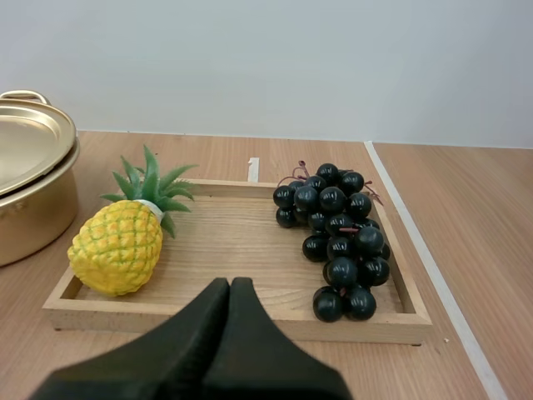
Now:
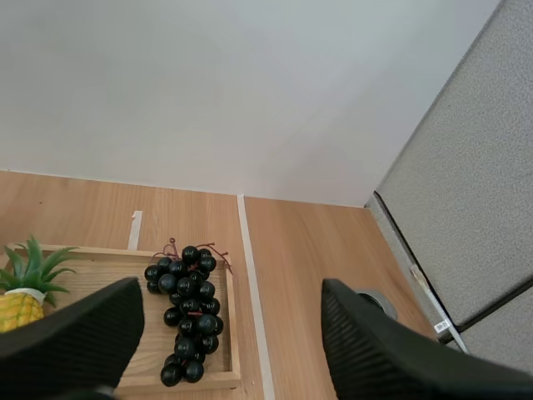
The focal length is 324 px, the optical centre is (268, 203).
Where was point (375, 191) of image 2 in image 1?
out of view
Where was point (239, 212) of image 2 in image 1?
[370, 156]
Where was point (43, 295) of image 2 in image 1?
[161, 212]
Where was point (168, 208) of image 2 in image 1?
[287, 155]
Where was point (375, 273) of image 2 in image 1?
out of view
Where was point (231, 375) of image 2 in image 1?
[415, 318]
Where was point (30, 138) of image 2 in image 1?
[146, 89]
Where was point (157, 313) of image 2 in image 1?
[293, 248]
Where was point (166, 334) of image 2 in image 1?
[308, 270]
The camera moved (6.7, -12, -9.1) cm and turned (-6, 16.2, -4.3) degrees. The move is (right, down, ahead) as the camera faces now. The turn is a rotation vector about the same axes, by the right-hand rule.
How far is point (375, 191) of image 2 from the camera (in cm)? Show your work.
Match in image 1: out of view, so can't triangulate
Estimated depth ≈ 64.1 cm
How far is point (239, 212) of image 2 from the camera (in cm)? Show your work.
Match in image 1: (370, 156)
Lens distortion: small
Without the rotation = (370, 156) rotated by (6, -16.2, 4.3) degrees = (281, 128)
Shift in y = 128 - 212 = -84 px
Pixels from centre = 128 - 203 = -75 px
Depth = (focal length * move down - pixels from centre * move ahead) / shift = (324 * (-12) - (-75) * (-9.1)) / (-84) = (-3888 - 682.5) / (-84) = -4570.5 / (-84) = 54.4 cm
